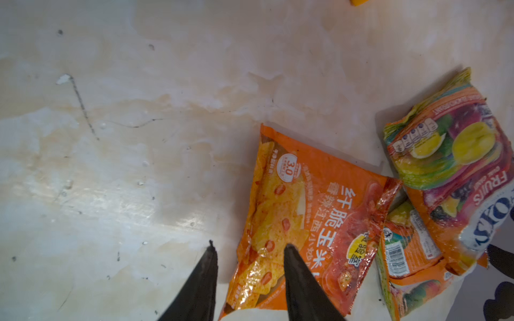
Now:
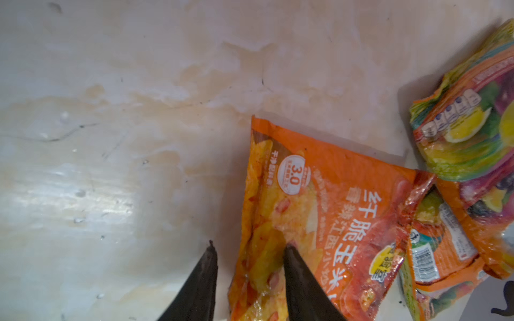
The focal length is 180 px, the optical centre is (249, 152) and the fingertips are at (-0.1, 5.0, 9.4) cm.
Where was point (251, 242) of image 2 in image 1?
[254, 215]
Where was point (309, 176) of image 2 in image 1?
[299, 170]
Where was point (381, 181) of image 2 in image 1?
[355, 180]
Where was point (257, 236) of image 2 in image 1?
[260, 210]
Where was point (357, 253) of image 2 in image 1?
[336, 238]
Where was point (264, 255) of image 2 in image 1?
[264, 224]
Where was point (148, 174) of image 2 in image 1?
[189, 157]
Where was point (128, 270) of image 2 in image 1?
[166, 226]
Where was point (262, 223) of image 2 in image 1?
[264, 200]
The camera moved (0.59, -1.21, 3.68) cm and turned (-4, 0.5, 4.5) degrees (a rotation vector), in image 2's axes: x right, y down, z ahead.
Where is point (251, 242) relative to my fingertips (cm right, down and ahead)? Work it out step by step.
Same point in image 1: (254, 215)
Lens distortion: small
With the camera's turn undone = (254, 215) rotated by (4, -0.5, -4.5) degrees = (257, 201)
Shift in y = 201 − 242 = -41 px
Pixels from centre = 201 − 152 = 49 px
Depth = (focal length × move down − pixels from centre × move ahead) / shift = (180 × (-1.21) − 49 × 3.68) / (-41) = (-217.8 − 180.32) / (-41) = -398.12 / (-41) = 9.7 cm
Right of the camera ≈ 0.1 cm
Down from the camera ≈ 4.6 cm
Offset = (right, down, depth) − fingertips = (0.1, 4.6, 9.7) − (-0.1, 5.0, 9.4) = (0.2, -0.4, 0.3) cm
If I closed now, would that point be between the fingertips? yes
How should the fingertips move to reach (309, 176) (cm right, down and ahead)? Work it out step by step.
Same point in image 1: (299, 170)
Lens distortion: small
With the camera's turn undone = (299, 170) rotated by (4, -0.5, -4.5) degrees = (298, 153)
Shift in y = 153 − 176 = -23 px
Pixels from centre = 153 − 152 = 1 px
Depth = (focal length × move down − pixels from centre × move ahead) / shift = (180 × (-1.21) − 1 × 3.68) / (-23) = (-217.8 − 3.68) / (-23) = -221.48 / (-23) = 9.6 cm
Right of the camera = (x − centre x) × depth / focal length = (309 − 249) × 9.6 / 180 = 3.2 cm
Down from the camera = (y − centre y) × depth / focal length = (176 − 152) × 9.6 / 180 = 1.3 cm
Offset = (right, down, depth) − fingertips = (3.2, 1.3, 9.6) − (-0.1, 5.0, 9.4) = (3.3, -3.7, 0.2) cm
If I closed now, would that point be between the fingertips? no
